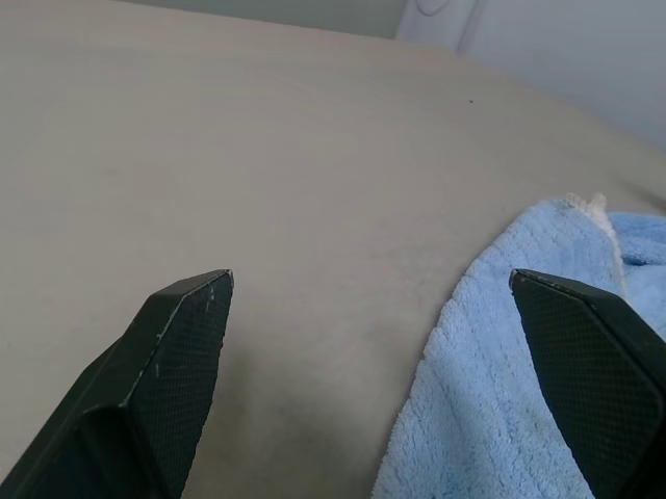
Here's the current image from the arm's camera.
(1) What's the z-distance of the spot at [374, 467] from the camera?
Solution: approx. 134mm
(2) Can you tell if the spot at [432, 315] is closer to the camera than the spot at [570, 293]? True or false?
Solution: false
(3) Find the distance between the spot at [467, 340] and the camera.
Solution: approx. 175mm
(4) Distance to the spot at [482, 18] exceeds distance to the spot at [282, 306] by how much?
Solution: approx. 848mm
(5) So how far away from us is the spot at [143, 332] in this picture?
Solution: approx. 67mm
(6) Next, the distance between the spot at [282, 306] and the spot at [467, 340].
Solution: approx. 81mm
